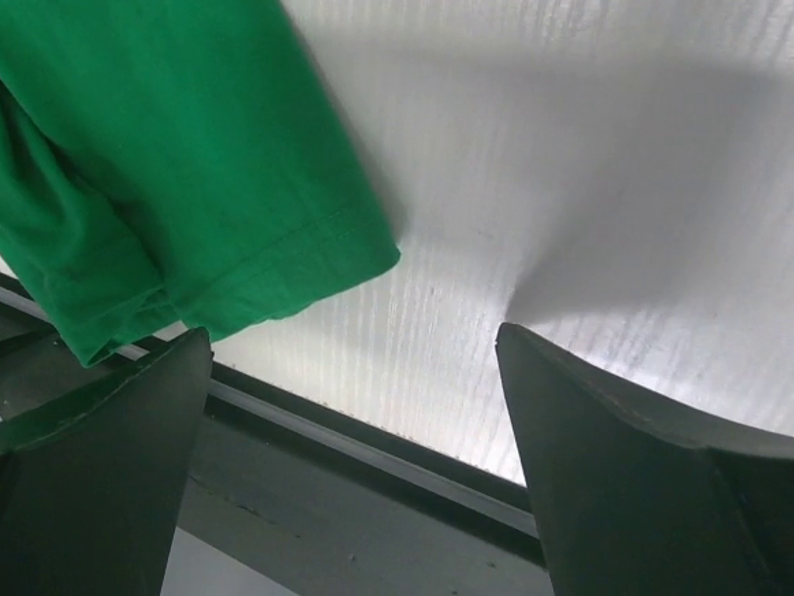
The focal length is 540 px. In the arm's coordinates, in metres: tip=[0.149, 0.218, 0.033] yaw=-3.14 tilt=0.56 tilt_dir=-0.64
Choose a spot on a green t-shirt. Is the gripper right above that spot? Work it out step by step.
Green t-shirt: at (130, 125)
Going straight down, the gripper lands at: (401, 278)
Error right in the image ≈ -0.091 m
Error up in the image ≈ 0.042 m
Image right, in the arm's axes = (cos(yaw), sin(yaw)) = (cos(-3.14), sin(-3.14)) = (-1.000, -0.002)
Image up, in the arm's axes = (-sin(yaw), cos(yaw)) = (0.002, -1.000)
Move = error right · image right + error up · image up = -0.091 · (-1.000, -0.002) + 0.042 · (0.002, -1.000) = (0.091, -0.042) m
Target = tip + move = (0.149, 0.218) + (0.091, -0.042) = (0.240, 0.176) m
Distance to move = √(0.091² + (-0.042)²) = 0.100 m
Lined up (within 0.02 m)? 0.100 ≥ 0.02, so no
